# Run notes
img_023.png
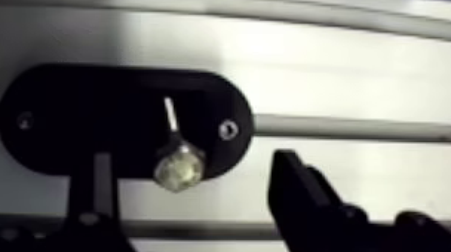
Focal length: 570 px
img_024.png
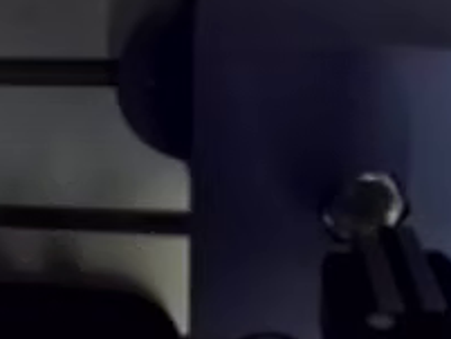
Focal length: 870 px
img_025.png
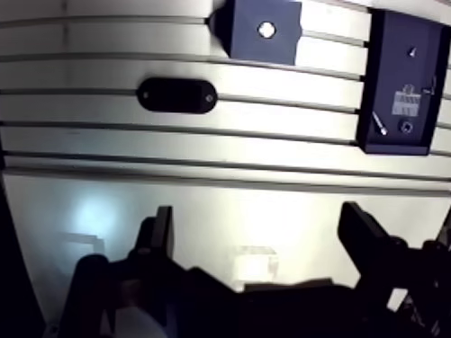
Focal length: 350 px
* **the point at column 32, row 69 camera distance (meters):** 0.409
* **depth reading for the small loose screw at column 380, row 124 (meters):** 0.470
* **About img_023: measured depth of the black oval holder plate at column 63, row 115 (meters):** 0.215
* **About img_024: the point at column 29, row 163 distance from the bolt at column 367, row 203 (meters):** 0.118
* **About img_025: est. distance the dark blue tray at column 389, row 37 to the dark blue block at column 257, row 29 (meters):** 0.214
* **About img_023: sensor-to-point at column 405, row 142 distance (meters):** 0.268
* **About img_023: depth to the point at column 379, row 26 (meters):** 0.255
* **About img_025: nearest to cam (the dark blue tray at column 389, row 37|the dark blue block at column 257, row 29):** dark blue block
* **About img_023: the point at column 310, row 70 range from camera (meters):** 0.247
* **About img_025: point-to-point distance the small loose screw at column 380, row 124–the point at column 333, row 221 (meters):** 0.179
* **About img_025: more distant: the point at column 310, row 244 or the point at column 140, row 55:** point at column 310, row 244
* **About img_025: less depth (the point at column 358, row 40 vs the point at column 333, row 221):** point at column 358, row 40
